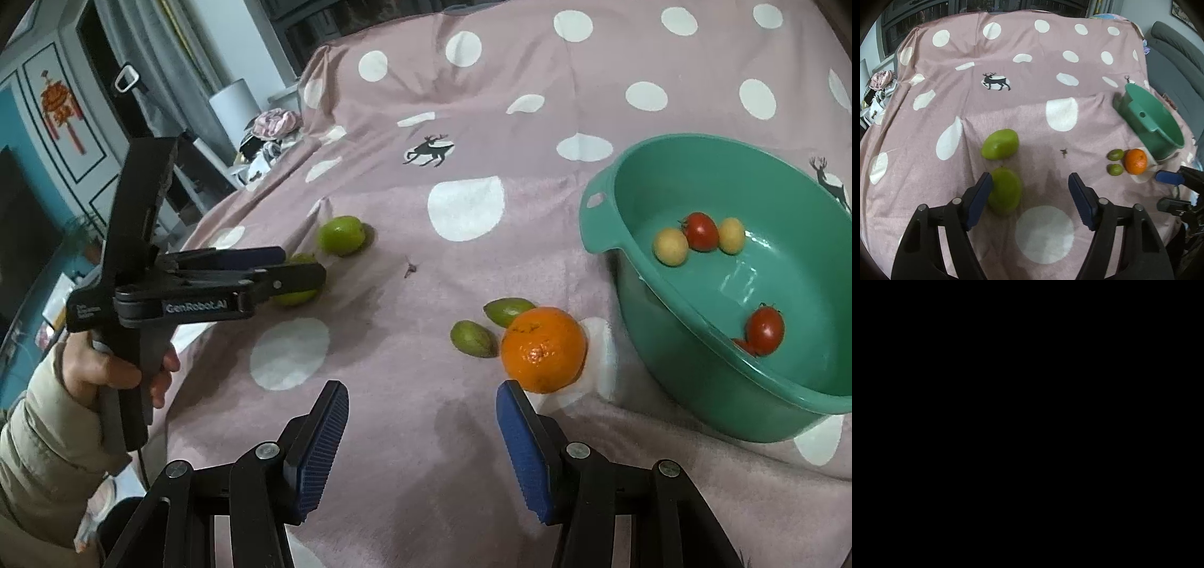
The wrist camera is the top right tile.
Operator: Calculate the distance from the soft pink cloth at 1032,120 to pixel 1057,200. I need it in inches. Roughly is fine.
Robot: 5 in
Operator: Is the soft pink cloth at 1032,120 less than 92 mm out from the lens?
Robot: No
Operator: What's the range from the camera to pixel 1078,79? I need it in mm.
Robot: 348 mm
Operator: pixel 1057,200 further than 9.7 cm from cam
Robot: Yes
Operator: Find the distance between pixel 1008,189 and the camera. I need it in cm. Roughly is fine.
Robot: 12 cm
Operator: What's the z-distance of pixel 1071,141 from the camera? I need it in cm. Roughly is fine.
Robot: 20 cm
